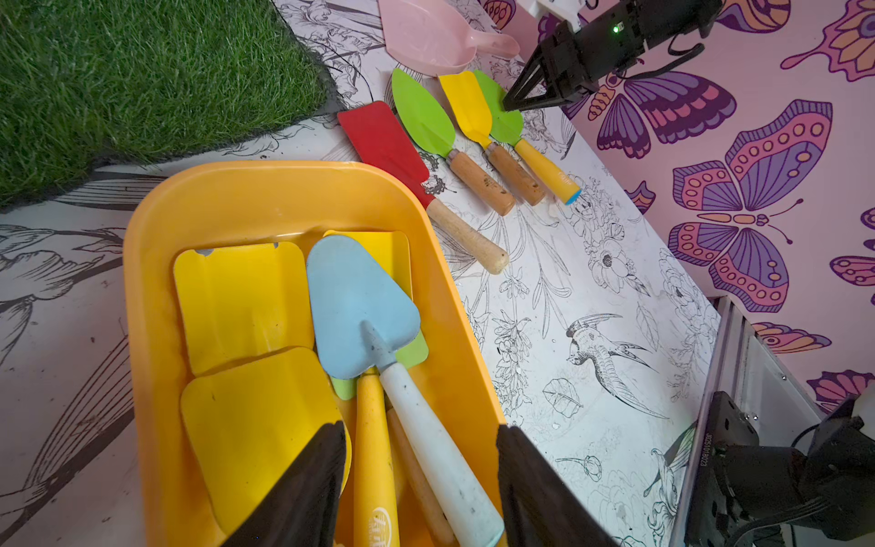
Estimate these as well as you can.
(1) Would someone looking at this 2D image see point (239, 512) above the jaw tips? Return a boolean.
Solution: False.
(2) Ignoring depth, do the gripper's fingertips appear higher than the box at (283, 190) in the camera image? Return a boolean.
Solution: False.
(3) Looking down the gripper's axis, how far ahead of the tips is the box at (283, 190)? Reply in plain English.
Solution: Along the gripper's pointing direction, the box at (283, 190) lies ahead of the fingertips by 134 mm.
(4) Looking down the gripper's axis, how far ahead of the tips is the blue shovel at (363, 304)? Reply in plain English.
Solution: Along the gripper's pointing direction, the blue shovel at (363, 304) lies ahead of the fingertips by 116 mm.
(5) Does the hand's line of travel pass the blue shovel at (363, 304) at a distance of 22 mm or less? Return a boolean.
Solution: False
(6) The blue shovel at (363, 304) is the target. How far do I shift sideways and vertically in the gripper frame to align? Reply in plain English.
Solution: The sideways and vertical offset from the gripper's axis to the blue shovel at (363, 304) is 41 mm left and 28 mm down.
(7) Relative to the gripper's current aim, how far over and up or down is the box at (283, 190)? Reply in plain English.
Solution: To aim the arm at the box at (283, 190), jog it 89 mm left and 41 mm up.
